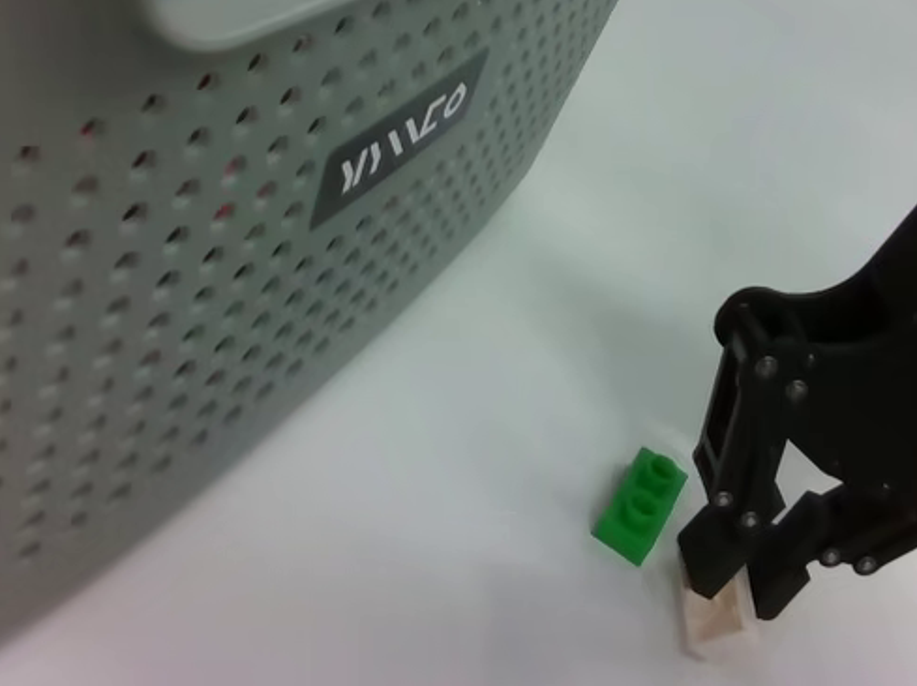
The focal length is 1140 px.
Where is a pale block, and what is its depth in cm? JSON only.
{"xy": [715, 623], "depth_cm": 29.4}
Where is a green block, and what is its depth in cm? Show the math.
Position in the image: (640, 503)
Edges: (615, 490), (667, 520)
Apparent span = sqrt((667 - 615)^2 + (520 - 490)^2) = 60 px
Physical span: about 1.6 cm
Distance from the camera = focal length * physical span / apparent span = 1140 * 1.6 / 60 = 30.4 cm
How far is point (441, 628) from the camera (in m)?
0.272
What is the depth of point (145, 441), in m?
0.220
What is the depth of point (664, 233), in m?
0.412
